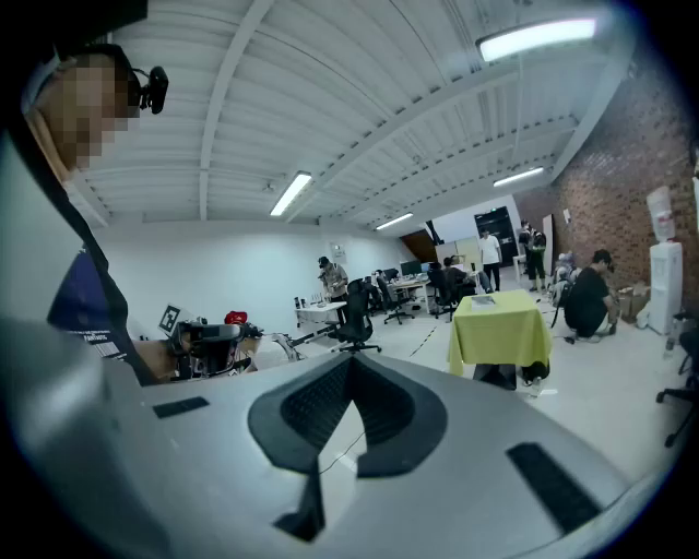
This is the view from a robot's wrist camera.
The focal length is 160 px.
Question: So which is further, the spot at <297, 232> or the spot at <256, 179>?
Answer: spot at <297, 232>

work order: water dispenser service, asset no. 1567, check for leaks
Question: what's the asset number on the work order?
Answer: asset no. 1567

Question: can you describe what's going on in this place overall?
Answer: it's a big open workspace with a white ribbed ceiling, a brick wall on the right and several people spread around. some are near desks with monitors, a couple are standing at the back, and one is crouching on the floor. someone wearing headgear is close to the camera on the left.

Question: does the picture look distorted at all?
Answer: yes, it has a strong wide-angle fisheye look with dark corners.

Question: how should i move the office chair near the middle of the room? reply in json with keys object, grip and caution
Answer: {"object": "black office chair", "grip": "hold the backrest and roll it slowly", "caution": "watch for cables on the floor and people nearby"}

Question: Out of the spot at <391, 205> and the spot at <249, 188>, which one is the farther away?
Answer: spot at <391, 205>

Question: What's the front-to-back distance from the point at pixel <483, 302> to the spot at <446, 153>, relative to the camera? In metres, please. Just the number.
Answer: 1.18

